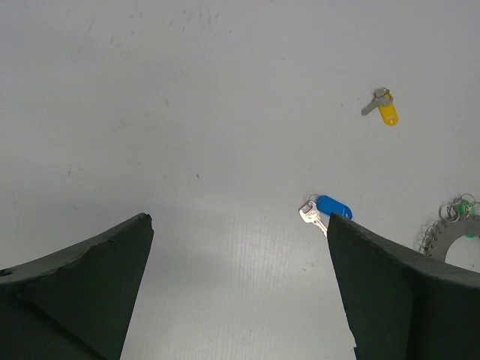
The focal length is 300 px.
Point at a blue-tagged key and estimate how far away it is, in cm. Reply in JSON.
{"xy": [327, 205], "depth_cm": 34.8}
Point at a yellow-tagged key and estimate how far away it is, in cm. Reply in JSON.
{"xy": [382, 100], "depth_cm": 39.1}
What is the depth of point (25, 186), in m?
0.29
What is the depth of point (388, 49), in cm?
41.0
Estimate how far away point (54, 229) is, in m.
0.29
